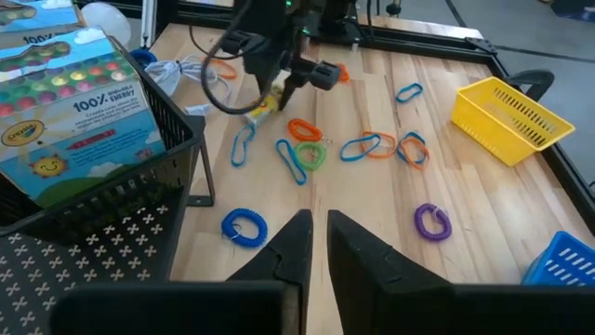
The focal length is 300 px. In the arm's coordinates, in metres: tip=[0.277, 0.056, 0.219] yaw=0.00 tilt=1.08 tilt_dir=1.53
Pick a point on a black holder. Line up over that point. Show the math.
Black holder: pixel (60, 223)
Where the gripper would land: below the image
Error right in the image ≈ -0.138 m
Error up in the image ≈ 0.029 m
Image right, in the arm's axes = (cos(yaw), sin(yaw)) = (cos(0.00), sin(0.00)) = (1.000, 0.000)
Image up, in the arm's axes = (-sin(yaw), cos(yaw)) = (0.000, 1.000)
Move = error right · image right + error up · image up = -0.138 · (1.000, 0.000) + 0.029 · (0.000, 1.000) = (-0.138, 0.029) m
Goal = tip + move = (0.277, 0.056) + (-0.138, 0.029) = (0.139, 0.085) m
Length of the move = √((-0.138)² + 0.029²) = 0.141 m
Already lined up (within 0.02 m)? 0.141 ≥ 0.02, so no
